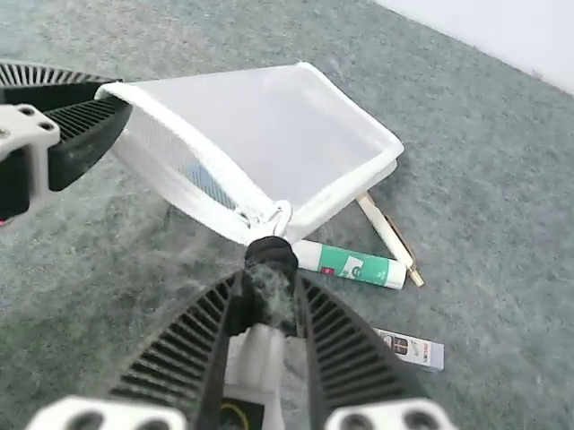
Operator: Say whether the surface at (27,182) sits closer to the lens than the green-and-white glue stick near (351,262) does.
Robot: Yes
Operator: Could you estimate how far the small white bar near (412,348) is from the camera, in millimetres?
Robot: 261 millimetres
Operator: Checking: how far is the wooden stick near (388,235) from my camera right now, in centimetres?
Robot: 29.7 centimetres
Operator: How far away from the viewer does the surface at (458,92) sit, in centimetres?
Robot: 39.8 centimetres
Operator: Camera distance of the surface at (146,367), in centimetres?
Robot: 8.7 centimetres
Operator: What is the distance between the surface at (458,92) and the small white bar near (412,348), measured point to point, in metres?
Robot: 0.262 metres
